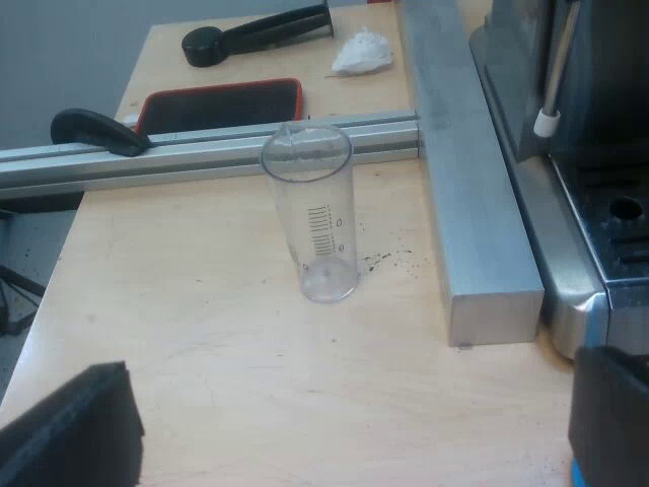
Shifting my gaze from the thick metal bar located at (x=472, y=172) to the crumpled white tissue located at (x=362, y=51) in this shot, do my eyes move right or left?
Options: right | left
left
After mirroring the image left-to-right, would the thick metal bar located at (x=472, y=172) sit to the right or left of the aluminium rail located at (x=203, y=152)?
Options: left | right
left
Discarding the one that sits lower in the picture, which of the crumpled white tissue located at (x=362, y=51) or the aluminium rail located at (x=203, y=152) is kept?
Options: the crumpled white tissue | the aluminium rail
the crumpled white tissue
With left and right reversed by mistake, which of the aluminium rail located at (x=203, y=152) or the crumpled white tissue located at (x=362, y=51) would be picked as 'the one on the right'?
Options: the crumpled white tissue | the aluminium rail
the aluminium rail
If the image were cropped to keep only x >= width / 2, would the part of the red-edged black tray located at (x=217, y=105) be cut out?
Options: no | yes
yes
